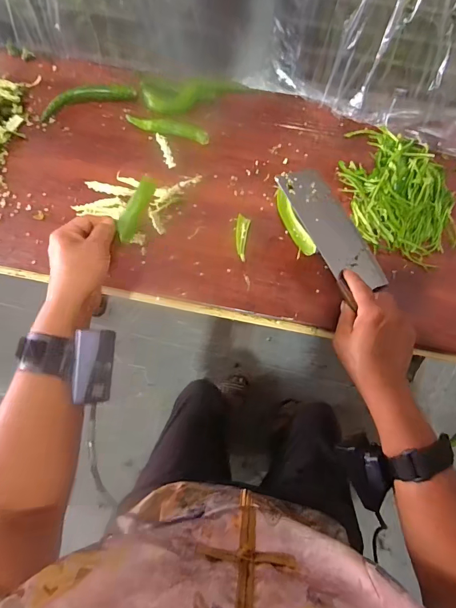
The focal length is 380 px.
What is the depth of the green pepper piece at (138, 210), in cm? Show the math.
Edge pixels: (152, 180), (119, 241)
Physical size ≈ 8.1 cm
Size in pixels = √((152 - 119)² + (241 - 180)²) = 69 px
Distance = focal length · physical size / size in pixels = 380 · 8.1 / 69 = 44.6 cm
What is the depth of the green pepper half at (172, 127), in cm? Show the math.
Edge pixels: (125, 117), (208, 136)
Physical size ≈ 13.0 cm
Size in pixels = √((208 - 125)² + (136 - 117)²) = 85 px
Distance = focal length · physical size / size in pixels = 380 · 13.0 / 85 = 58.1 cm
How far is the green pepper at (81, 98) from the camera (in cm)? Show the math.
Edge pixels: (40, 116), (137, 93)
Physical size ≈ 15.6 cm
Size in pixels = √((137 - 40)² + (116 - 93)²) = 100 px
Distance = focal length · physical size / size in pixels = 380 · 15.6 / 100 = 59.3 cm
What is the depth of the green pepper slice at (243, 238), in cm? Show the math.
Edge pixels: (246, 216), (240, 260)
Physical size ≈ 5.9 cm
Size in pixels = √((246 - 240)² + (260 - 216)²) = 44 px
Distance = focal length · physical size / size in pixels = 380 · 5.9 / 44 = 51.0 cm
